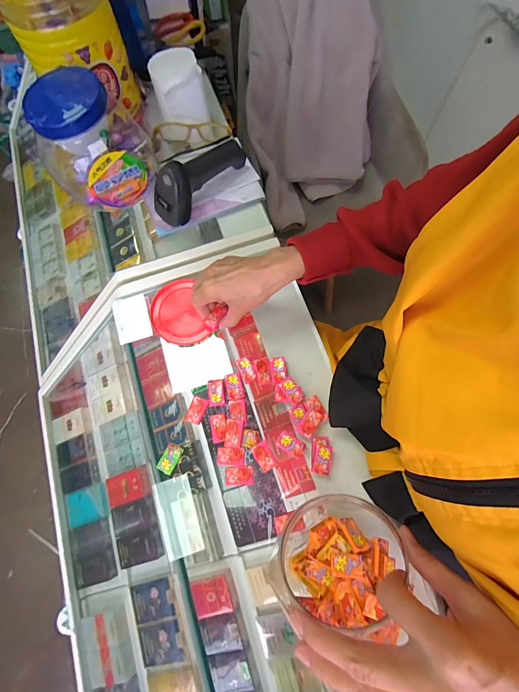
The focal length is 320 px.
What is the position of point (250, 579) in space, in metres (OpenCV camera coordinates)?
(-0.015, 0.386, 0.522)

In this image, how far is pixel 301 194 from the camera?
41.13 inches

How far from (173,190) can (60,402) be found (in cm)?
143.6

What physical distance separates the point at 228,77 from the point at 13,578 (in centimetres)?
227.3

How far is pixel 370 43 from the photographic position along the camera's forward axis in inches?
33.14

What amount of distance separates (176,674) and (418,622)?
564 millimetres

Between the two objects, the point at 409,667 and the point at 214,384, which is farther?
the point at 214,384

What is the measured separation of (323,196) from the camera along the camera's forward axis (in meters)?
1.06

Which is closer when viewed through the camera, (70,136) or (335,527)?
(335,527)

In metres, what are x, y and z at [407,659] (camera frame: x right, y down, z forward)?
(0.091, 0.191, 0.192)

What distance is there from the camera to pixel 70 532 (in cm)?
63.7

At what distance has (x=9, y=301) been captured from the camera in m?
1.43

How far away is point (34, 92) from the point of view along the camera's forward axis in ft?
1.25

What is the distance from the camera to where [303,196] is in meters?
1.05

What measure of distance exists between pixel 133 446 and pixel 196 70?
668 mm

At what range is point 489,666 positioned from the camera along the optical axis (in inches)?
6.95

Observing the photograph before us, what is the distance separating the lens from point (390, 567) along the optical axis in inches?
12.58

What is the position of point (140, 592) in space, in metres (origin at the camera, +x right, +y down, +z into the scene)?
(-0.214, 0.446, 0.570)

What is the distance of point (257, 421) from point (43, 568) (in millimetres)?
1124

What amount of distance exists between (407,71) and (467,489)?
1.76 metres

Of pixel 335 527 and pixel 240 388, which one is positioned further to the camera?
pixel 240 388

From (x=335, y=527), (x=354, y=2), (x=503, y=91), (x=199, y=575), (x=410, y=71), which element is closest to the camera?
(x=335, y=527)

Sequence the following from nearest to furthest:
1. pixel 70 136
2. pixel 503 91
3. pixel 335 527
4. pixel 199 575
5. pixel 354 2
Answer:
pixel 335 527 → pixel 70 136 → pixel 199 575 → pixel 354 2 → pixel 503 91
